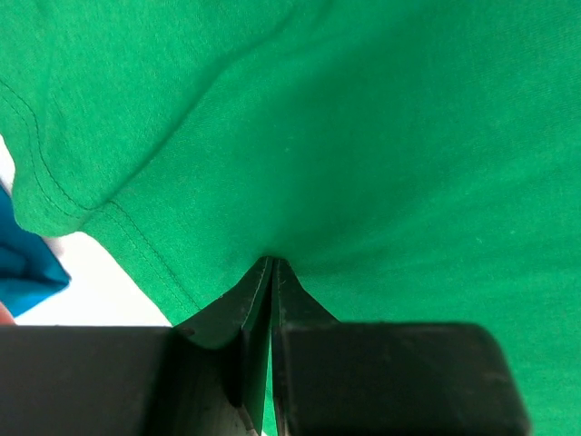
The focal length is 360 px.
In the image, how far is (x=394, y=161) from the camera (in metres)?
0.124

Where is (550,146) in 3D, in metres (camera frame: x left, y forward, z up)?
(-0.085, 0.113, 0.025)

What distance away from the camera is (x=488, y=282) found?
140 millimetres

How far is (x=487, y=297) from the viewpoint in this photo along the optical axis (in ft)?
0.467

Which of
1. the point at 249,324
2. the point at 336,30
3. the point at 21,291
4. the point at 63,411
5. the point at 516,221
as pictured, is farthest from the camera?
the point at 21,291

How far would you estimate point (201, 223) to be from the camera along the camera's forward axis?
148 millimetres

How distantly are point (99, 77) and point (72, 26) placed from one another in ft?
0.056

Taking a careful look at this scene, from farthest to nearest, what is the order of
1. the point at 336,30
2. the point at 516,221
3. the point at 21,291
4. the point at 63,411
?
1. the point at 21,291
2. the point at 516,221
3. the point at 336,30
4. the point at 63,411

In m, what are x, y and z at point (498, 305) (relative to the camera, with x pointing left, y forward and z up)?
(-0.086, 0.143, -0.033)

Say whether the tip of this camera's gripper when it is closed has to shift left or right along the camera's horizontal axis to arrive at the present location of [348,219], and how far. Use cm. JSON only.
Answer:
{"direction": "right", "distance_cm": 2.9}

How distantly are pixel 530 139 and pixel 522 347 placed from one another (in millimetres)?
90

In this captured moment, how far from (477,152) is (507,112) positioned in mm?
15

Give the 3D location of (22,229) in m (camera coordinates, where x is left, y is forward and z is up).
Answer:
(0.116, 0.154, -0.002)

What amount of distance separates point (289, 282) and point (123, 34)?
99mm

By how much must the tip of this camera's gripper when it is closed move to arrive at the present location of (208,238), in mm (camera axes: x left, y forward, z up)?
(28, 2, 11)

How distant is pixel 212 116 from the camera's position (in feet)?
0.416

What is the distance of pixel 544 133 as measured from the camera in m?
0.112

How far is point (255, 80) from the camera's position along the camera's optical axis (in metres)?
0.118

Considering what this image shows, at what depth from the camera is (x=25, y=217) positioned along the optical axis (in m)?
0.149

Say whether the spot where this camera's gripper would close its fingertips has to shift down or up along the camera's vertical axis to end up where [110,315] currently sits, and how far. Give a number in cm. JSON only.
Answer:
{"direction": "down", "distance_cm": 3.1}

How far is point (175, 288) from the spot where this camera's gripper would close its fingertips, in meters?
0.052

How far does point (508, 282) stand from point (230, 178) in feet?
0.383

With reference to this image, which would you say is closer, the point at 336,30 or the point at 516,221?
the point at 336,30

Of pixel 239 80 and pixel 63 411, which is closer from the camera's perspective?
pixel 63 411

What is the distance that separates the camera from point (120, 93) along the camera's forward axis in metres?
0.128

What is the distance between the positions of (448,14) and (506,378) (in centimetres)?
10.3

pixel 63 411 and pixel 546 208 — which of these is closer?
pixel 63 411
